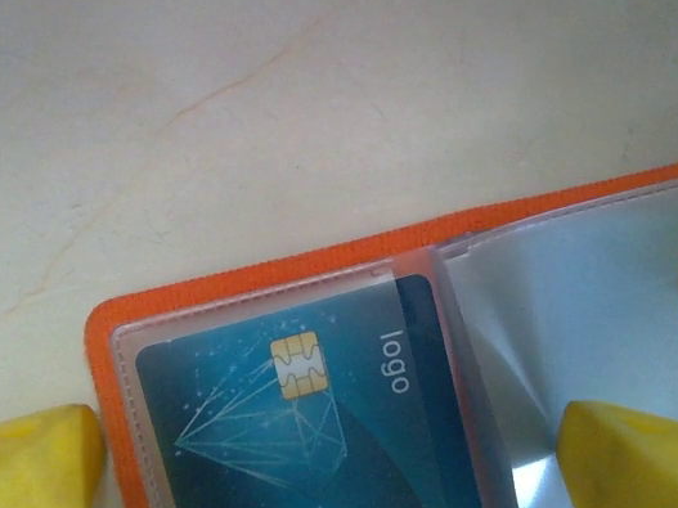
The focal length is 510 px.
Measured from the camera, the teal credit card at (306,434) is 3.6 in away.
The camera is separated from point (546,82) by 4.2 in.
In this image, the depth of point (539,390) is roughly 3.9 in.
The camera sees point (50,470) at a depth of 3.1 in.
